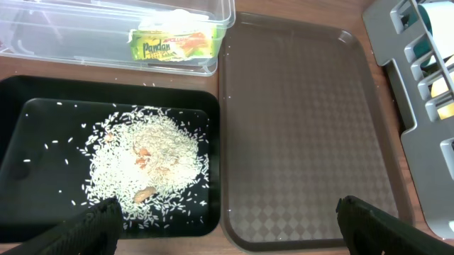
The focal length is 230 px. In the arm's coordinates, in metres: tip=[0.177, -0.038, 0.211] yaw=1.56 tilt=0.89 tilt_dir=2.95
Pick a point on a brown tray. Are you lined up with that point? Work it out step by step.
Brown tray: at (308, 155)
Where the gripper would land if it went straight down: (189, 222)
Error right in the image ≈ 0.178 m
Error up in the image ≈ 0.100 m
Image right, in the arm's axes = (cos(yaw), sin(yaw)) = (cos(1.56), sin(1.56)) = (0.011, 1.000)
Image up, in the arm's axes = (-sin(yaw), cos(yaw)) = (-1.000, 0.011)
Move = error right * image right + error up * image up = 0.178 * (0.011, 1.000) + 0.100 * (-1.000, 0.011) = (-0.098, 0.179) m
New position = tip + move = (0.177, -0.038) + (-0.098, 0.179) = (0.079, 0.141) m
Length of the move = sqrt((-0.098)^2 + 0.179^2) = 0.204 m
Lined up (within 0.02 m)? 0.204 >= 0.02, so no
